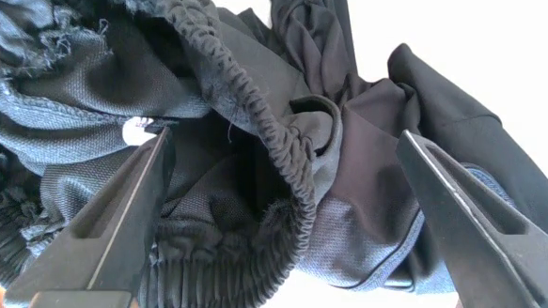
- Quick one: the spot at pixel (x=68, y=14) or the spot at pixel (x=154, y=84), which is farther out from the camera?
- The spot at pixel (x=154, y=84)
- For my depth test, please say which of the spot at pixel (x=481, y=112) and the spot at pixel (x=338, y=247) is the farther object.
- The spot at pixel (x=481, y=112)
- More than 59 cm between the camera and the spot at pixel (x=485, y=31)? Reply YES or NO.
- NO
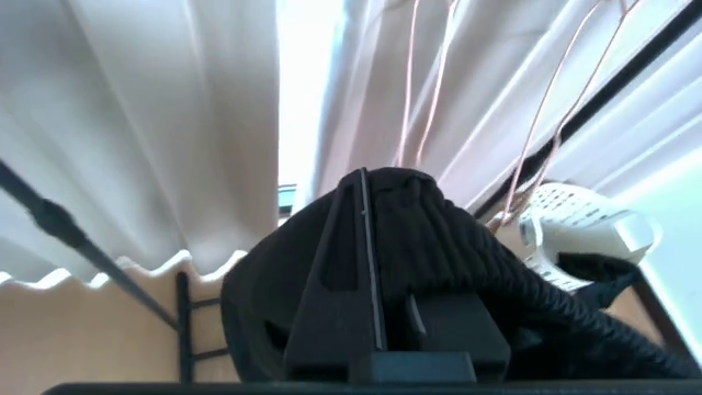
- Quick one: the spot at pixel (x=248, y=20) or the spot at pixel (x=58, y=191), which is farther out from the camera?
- The spot at pixel (x=58, y=191)
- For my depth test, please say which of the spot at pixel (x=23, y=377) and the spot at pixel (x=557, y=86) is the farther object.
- The spot at pixel (x=23, y=377)
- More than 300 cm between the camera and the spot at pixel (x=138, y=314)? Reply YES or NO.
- NO
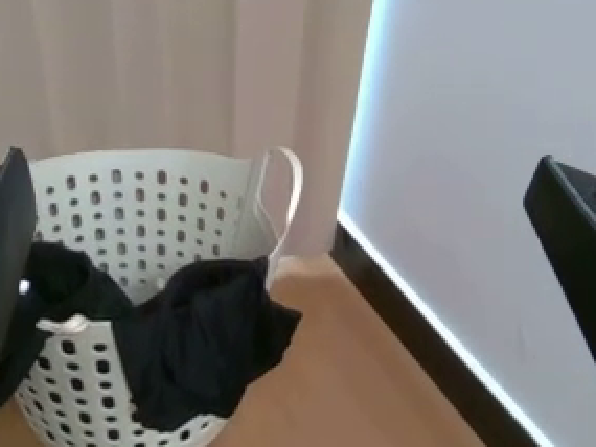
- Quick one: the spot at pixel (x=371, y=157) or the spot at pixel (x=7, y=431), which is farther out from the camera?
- The spot at pixel (x=371, y=157)
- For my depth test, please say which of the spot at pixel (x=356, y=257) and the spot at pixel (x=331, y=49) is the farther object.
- The spot at pixel (x=356, y=257)
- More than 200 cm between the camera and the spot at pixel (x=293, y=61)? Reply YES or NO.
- NO
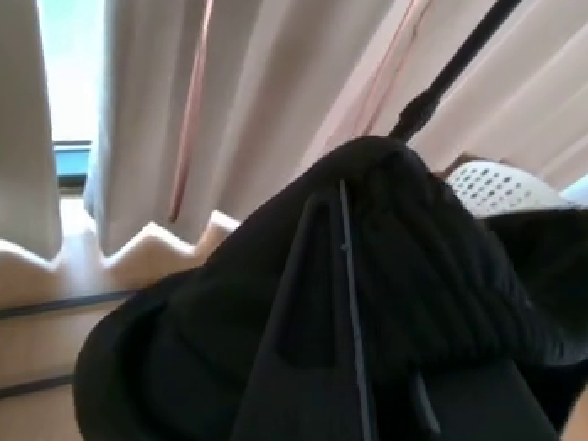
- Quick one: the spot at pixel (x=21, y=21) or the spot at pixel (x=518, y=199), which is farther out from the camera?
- The spot at pixel (x=518, y=199)
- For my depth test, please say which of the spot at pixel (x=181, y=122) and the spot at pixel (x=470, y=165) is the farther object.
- The spot at pixel (x=470, y=165)
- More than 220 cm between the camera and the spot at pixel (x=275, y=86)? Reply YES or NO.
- NO
